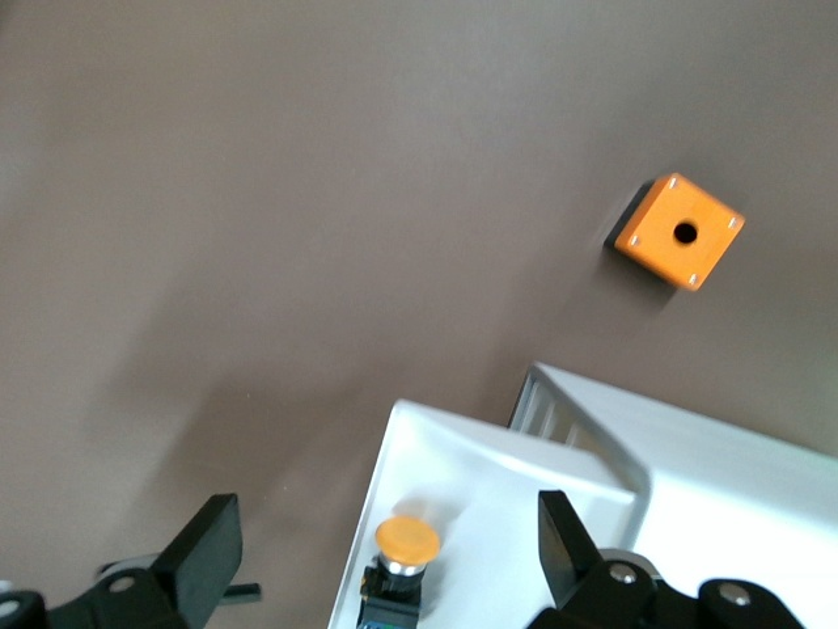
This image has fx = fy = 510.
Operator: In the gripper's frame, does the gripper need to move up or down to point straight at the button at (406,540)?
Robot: You'd move down.
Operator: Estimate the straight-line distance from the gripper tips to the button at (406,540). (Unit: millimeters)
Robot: Estimated at 152 mm.
